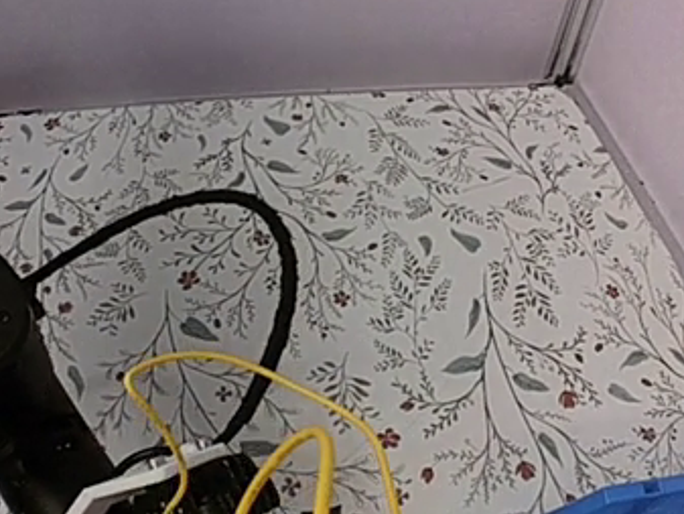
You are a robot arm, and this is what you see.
| point (177, 257) distance from lens | 57.6 centimeters. |
| distance camera to point (299, 29) | 73.9 centimeters. |
| measured depth of point (256, 63) | 76.5 centimeters. |
| point (378, 346) z distance from camera | 54.3 centimeters. |
